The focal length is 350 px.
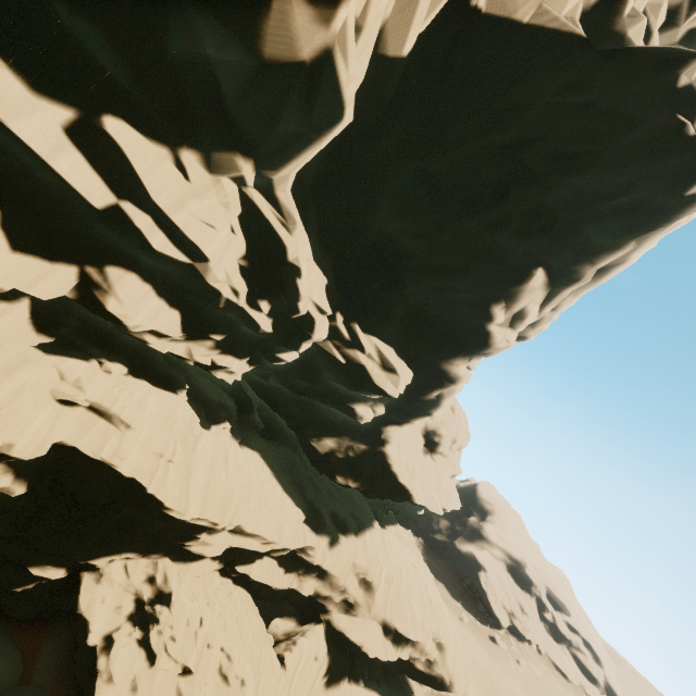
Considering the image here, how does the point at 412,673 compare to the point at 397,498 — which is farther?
the point at 412,673

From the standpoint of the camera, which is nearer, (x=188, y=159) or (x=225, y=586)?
(x=188, y=159)

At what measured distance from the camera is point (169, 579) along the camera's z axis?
45.5 feet

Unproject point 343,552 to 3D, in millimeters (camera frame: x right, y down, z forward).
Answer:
(-327, 13696, 23250)

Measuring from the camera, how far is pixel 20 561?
1172cm

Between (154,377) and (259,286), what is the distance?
21.0ft

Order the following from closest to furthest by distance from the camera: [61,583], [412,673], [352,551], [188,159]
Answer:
[188,159], [61,583], [352,551], [412,673]

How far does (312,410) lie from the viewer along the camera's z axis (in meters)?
26.2

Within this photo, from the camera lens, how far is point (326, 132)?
26.4 feet

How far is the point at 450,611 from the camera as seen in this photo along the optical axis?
2138 inches

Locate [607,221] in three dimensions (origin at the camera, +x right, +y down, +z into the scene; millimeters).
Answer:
(14405, -7037, 19328)

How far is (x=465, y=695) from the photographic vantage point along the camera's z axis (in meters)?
35.2

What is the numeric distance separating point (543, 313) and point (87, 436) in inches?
1060

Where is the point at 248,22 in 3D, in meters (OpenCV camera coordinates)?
(-1.60, -5.22, 5.58)

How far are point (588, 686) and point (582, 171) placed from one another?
81.7 metres

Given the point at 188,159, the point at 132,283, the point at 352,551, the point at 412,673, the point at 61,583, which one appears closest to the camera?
the point at 188,159

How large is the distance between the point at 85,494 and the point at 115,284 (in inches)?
290

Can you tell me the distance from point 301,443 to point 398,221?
651 inches

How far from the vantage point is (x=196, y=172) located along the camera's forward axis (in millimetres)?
8852

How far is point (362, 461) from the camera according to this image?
24.8 m

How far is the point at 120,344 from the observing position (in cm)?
1281

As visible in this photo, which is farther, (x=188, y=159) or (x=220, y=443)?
(x=220, y=443)

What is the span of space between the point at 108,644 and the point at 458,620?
190 feet
